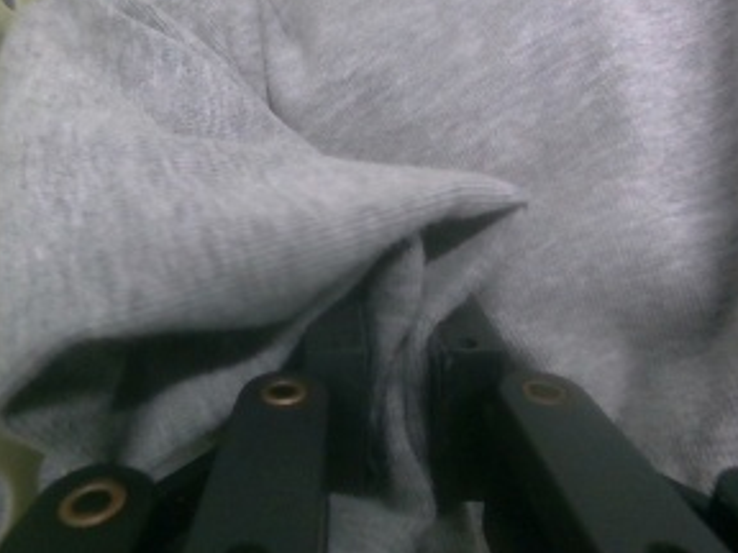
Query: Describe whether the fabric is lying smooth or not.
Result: bunched up and creased
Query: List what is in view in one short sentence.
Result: A piece of grey fabric and the dark jaws of a gripper with brass-coloured rings are in view.
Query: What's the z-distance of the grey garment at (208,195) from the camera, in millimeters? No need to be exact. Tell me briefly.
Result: Approximately 80 mm.
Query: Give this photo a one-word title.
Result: Grasp
